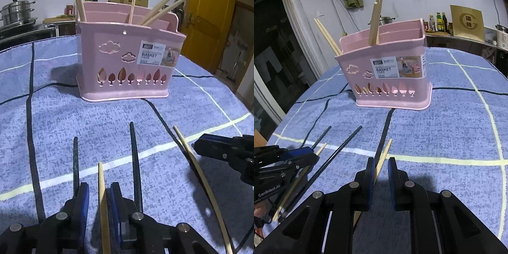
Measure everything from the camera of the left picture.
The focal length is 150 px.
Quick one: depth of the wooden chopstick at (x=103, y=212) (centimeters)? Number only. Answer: 11.0
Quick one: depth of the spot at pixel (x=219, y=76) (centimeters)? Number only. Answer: 295.6
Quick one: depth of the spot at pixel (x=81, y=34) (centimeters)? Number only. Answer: 14.6
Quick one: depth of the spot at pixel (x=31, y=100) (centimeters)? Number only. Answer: 18.2
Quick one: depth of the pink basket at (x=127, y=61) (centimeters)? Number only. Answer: 18.5
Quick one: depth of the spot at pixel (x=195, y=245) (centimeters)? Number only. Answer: 5.1
